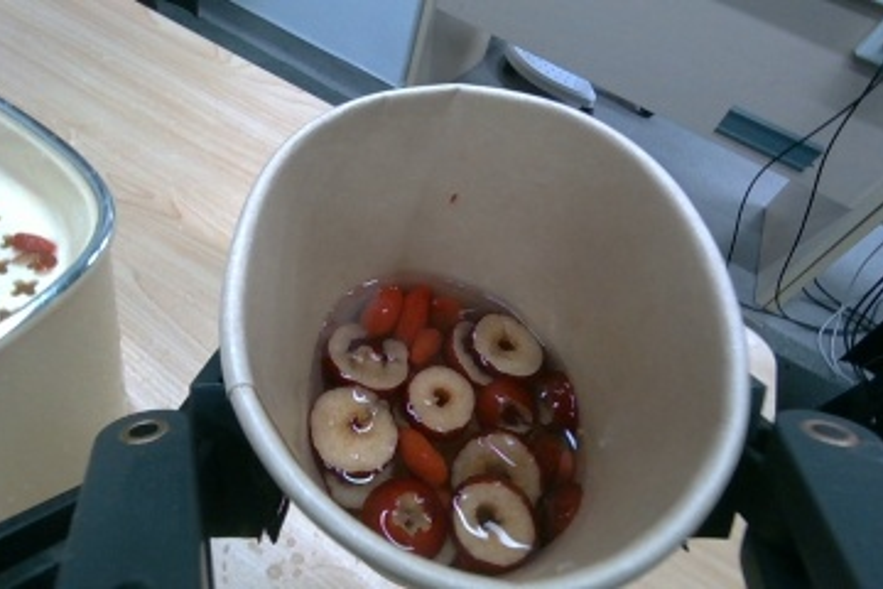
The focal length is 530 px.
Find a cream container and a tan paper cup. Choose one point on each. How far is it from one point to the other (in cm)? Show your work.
Cream container: at (3, 361), depth ~ 12.6 cm
Tan paper cup: at (469, 185), depth ~ 12.2 cm
Offset in the image plane ~ 11.8 cm
Depth offset = 12.6 - 12.2 = 0.4 cm
Distance = sqrt(offset in the image plane**2 + depth offset**2) = sqrt(11.8**2 + 0.4**2) = 11.8 cm
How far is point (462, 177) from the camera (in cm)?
12.1
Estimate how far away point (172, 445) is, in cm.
6.3
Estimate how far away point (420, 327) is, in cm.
13.1
